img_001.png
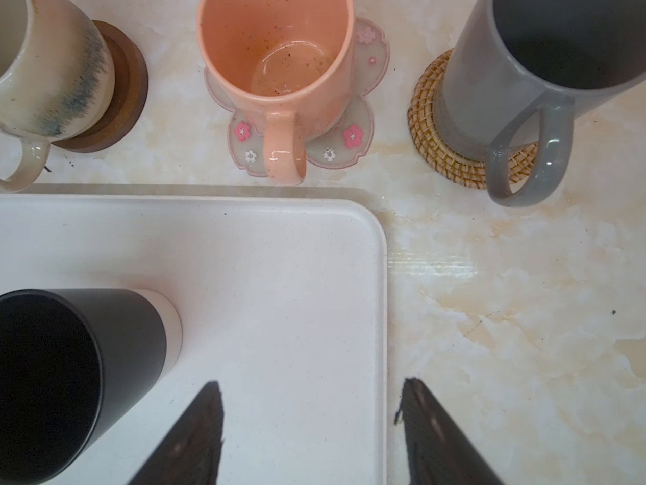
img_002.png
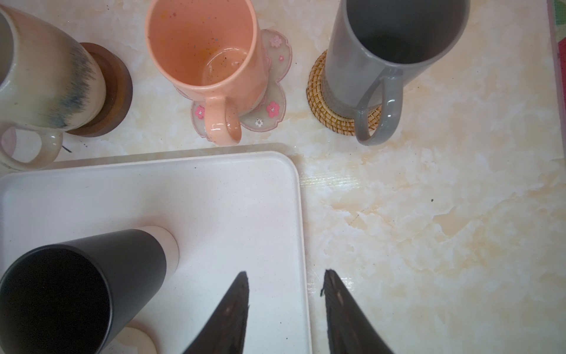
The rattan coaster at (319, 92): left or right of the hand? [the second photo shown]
right

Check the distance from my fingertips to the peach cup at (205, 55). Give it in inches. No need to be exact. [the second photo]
9

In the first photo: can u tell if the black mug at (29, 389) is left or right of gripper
left

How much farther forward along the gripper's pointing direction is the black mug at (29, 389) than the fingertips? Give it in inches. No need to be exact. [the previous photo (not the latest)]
3

